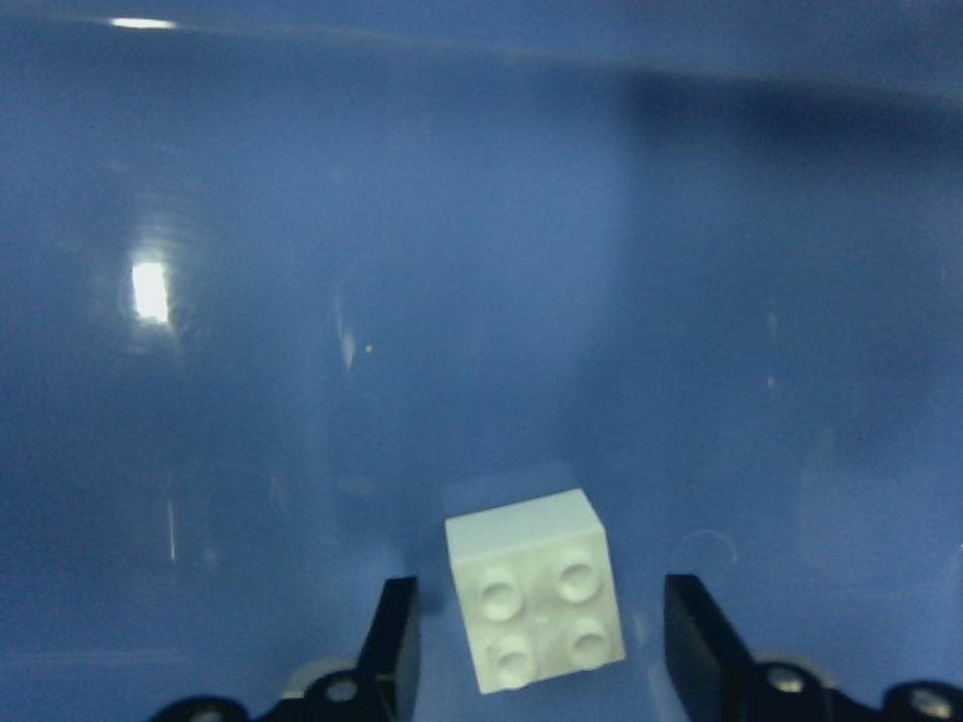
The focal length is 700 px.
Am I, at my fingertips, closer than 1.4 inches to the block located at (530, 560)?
Yes

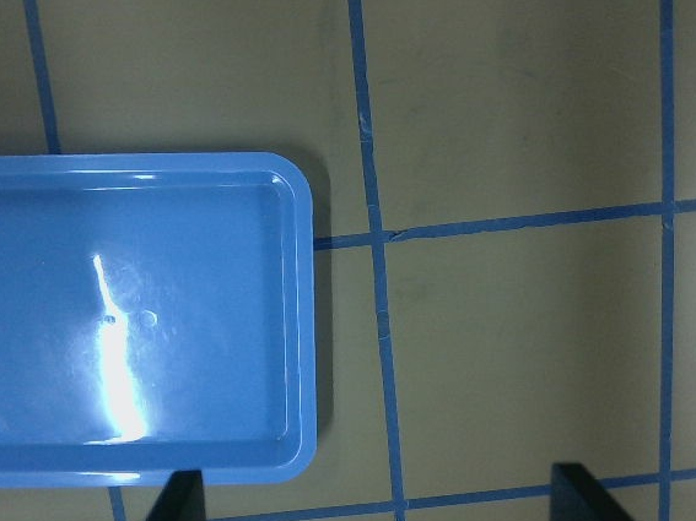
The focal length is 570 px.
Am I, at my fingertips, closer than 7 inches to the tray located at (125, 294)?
No

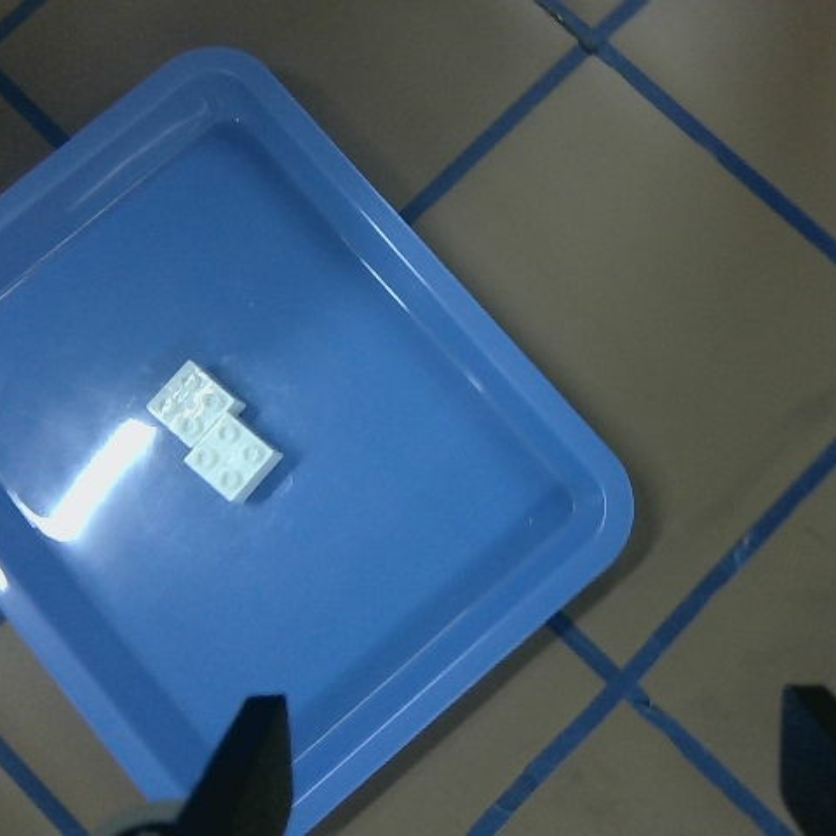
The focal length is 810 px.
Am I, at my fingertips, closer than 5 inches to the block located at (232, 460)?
No

